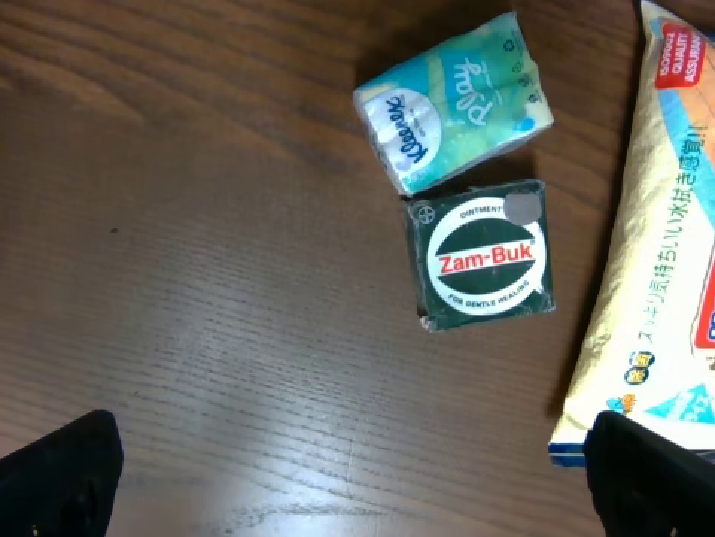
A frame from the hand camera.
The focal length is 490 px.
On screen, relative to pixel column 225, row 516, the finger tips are higher.
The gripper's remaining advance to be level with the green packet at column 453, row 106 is 14.2 centimetres.
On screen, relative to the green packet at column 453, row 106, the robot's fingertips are lower.
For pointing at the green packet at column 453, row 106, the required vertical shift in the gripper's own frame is up.
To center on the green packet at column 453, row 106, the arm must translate right.
